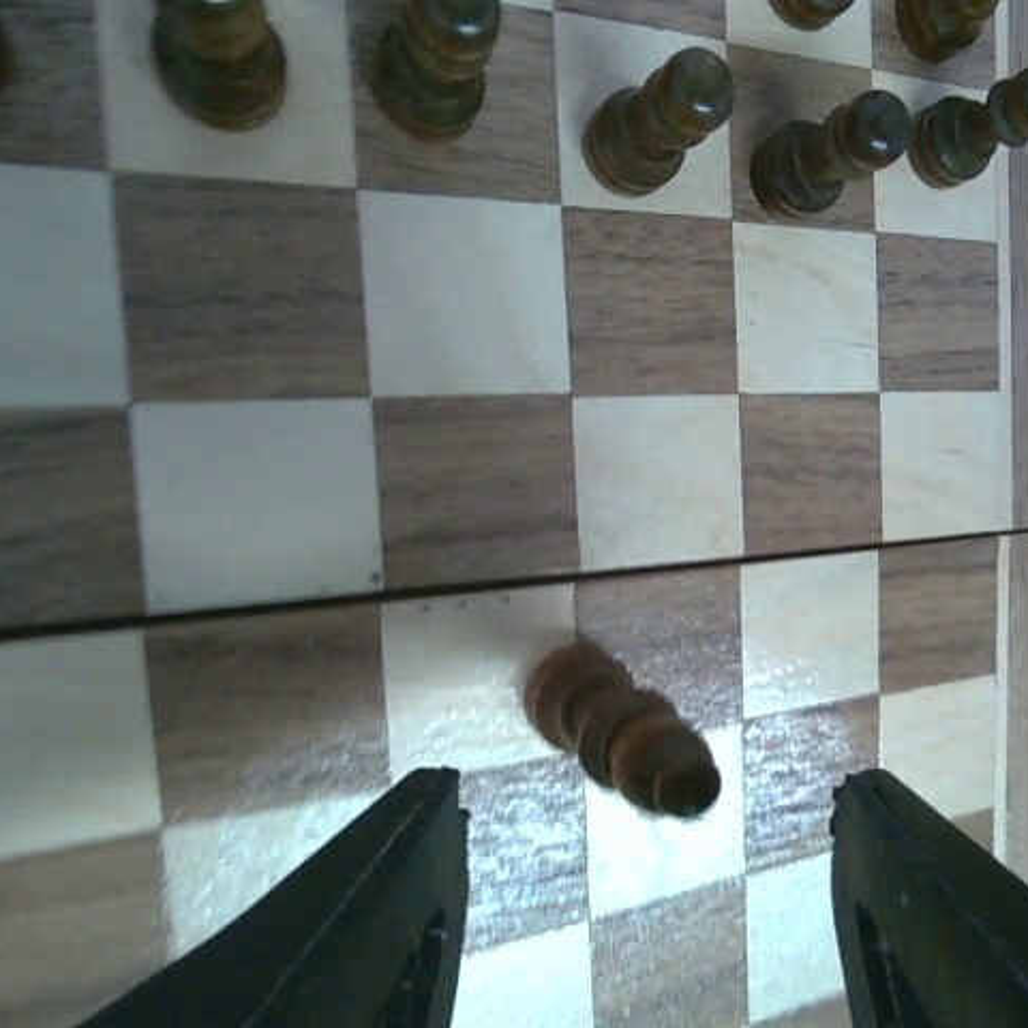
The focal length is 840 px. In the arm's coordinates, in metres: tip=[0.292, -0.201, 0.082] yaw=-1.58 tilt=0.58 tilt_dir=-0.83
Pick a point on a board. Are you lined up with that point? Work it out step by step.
Board: pixel (482, 407)
Spot straight below the gripper: (621, 796)
Error right in the picture: about -0.008 m
Error up in the picture: about 0.050 m
Picture right, in the arm's axes = (cos(yaw), sin(yaw)) = (cos(-1.58), sin(-1.58)) = (-0.009, -1.000)
Picture up, in the arm's axes = (-sin(yaw), cos(yaw)) = (1.000, -0.009)
Move = error right * picture right + error up * picture up = -0.008 * (-0.009, -1.000) + 0.050 * (1.000, -0.009) = (0.050, 0.008) m
New position = tip + move = (0.292, -0.201) + (0.050, 0.008) = (0.342, -0.193) m
Distance to move = sqrt(0.050^2 + 0.008^2) = 0.051 m
Lined up (within 0.02 m)? 0.051 >= 0.02, so no
